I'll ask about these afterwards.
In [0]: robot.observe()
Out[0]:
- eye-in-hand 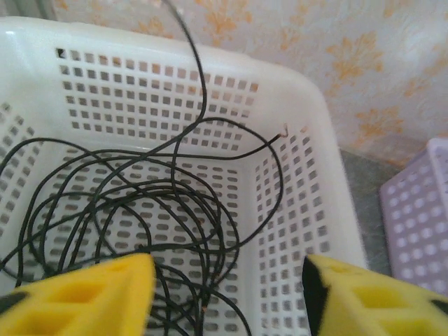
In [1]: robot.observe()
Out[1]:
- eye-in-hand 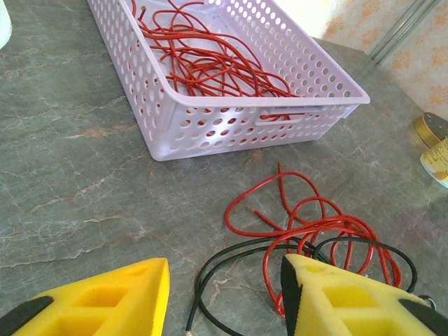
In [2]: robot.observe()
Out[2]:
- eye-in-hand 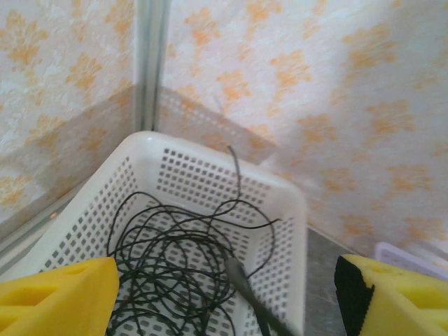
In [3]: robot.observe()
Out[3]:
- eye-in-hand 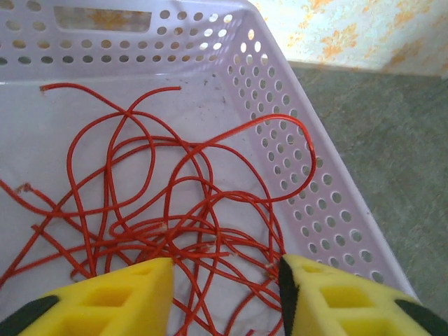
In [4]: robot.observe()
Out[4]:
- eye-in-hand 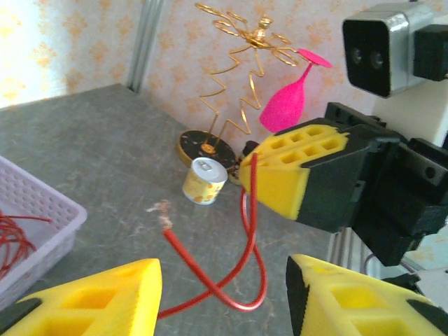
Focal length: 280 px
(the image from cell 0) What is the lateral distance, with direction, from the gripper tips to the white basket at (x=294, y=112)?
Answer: 0.057 meters to the right
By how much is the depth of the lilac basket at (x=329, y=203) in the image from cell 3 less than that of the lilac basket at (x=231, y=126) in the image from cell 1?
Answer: 0.033 meters
